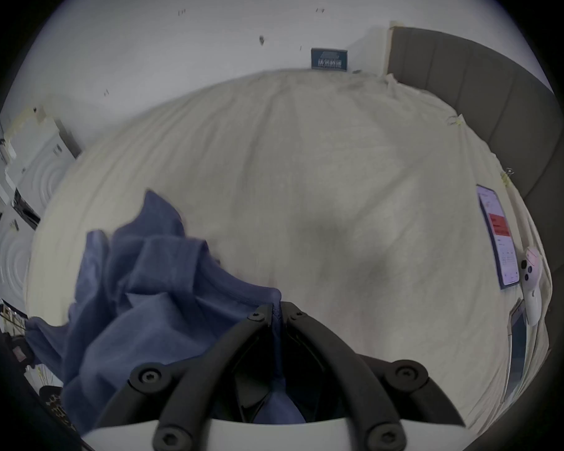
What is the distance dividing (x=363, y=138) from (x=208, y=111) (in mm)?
369

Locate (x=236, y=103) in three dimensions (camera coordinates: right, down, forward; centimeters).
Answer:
(-11.1, -30.5, 36.3)

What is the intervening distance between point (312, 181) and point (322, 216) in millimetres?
48

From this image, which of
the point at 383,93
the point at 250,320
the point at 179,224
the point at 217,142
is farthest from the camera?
the point at 383,93

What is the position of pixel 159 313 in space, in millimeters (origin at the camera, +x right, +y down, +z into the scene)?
(-108, 77, 118)

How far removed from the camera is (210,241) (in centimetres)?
17.5

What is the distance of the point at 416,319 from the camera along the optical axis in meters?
0.116

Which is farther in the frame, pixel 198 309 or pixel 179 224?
pixel 179 224

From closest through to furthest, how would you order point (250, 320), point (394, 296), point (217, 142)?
1. point (250, 320)
2. point (394, 296)
3. point (217, 142)

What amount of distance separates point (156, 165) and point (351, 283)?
0.355m

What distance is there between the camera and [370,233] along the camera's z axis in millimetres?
161

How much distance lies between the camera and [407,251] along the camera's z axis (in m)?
0.147

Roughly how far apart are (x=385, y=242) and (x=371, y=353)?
0.104m

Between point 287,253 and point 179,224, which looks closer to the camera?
point 287,253

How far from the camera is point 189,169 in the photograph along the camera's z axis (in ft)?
0.781

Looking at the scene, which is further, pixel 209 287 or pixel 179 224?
pixel 179 224

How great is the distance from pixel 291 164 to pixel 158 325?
228 millimetres

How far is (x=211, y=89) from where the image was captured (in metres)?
0.526

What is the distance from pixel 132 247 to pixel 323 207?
0.764 ft

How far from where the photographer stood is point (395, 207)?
0.560 ft

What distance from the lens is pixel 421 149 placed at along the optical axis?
0.216 m

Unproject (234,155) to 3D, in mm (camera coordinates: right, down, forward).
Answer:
(-69, -104, 242)

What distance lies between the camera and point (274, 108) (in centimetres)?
31.6
